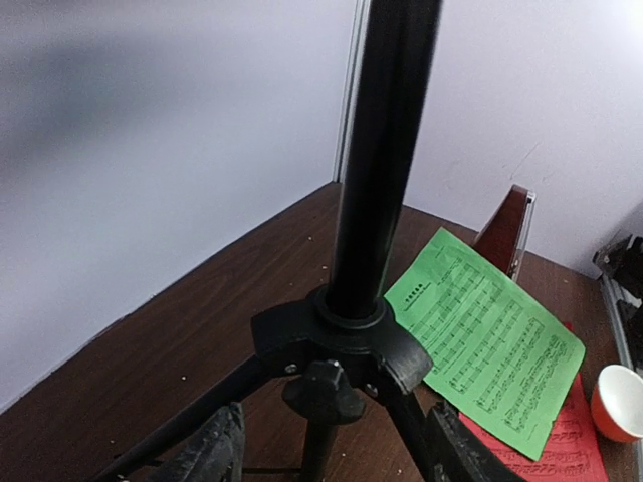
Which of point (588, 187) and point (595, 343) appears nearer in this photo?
point (595, 343)

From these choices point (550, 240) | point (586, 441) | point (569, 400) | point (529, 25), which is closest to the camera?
point (586, 441)

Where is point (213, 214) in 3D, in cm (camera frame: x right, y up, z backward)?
(-18.5, 5.7, -50.9)

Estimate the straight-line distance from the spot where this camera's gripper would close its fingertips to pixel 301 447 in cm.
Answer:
24.5

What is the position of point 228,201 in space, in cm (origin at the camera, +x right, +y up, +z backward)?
(-16.8, 8.1, -53.3)

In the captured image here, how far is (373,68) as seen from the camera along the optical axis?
0.245ft

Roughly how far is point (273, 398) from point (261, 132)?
42.2 cm

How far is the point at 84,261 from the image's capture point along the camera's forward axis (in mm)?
324

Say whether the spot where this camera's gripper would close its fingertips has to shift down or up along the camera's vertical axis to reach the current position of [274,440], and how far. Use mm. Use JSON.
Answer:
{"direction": "down", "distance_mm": 135}

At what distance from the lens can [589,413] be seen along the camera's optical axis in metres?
0.325

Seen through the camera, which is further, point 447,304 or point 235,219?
point 235,219

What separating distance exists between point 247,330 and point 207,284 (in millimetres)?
111

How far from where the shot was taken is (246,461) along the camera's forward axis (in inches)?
10.67

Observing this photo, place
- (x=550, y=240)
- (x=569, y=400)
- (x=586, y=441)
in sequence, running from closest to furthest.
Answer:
(x=586, y=441) < (x=569, y=400) < (x=550, y=240)

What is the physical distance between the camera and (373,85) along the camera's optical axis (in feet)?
0.251

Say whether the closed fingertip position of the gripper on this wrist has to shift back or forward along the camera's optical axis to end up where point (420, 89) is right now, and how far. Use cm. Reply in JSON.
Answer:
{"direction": "back", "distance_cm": 1.7}

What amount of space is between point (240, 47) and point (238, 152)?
0.167 m

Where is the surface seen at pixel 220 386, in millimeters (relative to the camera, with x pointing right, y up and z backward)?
(-46, -57, -129)

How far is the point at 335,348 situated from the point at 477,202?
0.735 metres

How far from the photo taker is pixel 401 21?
66 mm

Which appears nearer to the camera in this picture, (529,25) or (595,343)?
(595,343)

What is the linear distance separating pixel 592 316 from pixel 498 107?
0.469 metres

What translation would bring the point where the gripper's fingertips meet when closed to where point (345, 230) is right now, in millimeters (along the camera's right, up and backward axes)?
(3, 58, -8)

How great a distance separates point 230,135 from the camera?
48.3cm

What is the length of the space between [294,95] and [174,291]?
0.407 metres

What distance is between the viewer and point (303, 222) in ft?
2.130

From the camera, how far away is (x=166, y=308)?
41.9cm
